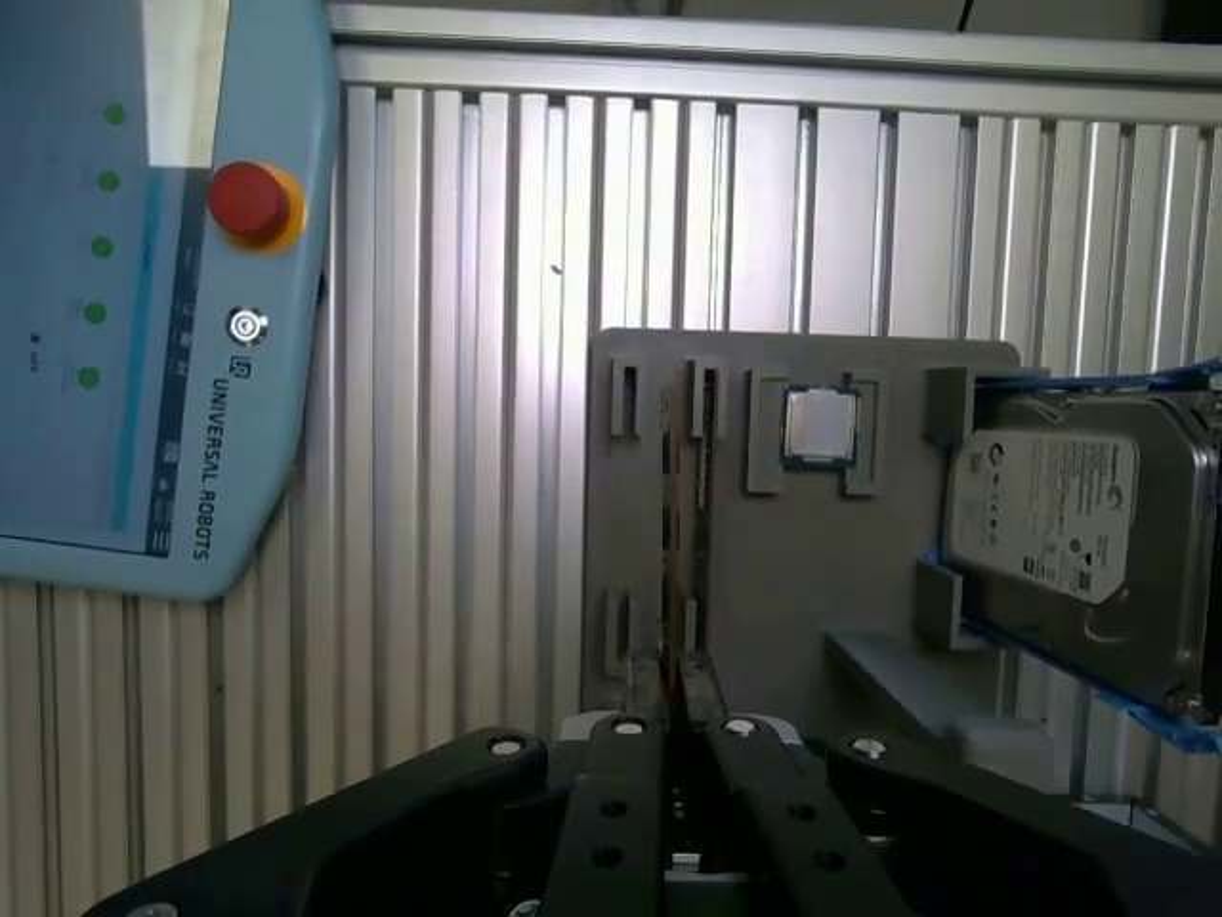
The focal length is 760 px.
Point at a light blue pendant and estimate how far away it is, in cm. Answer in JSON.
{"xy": [136, 287], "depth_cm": 31.9}
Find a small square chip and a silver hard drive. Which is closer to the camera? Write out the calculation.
Small square chip: pixel (823, 425), depth ≈ 34.6 cm
Silver hard drive: pixel (1081, 543), depth ≈ 26.4 cm
Depths: 26.4 < 34.6
Answer: silver hard drive
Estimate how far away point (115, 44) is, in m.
0.312
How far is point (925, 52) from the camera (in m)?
0.351
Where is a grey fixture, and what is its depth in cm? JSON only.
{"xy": [764, 575], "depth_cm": 36.1}
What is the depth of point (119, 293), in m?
0.319
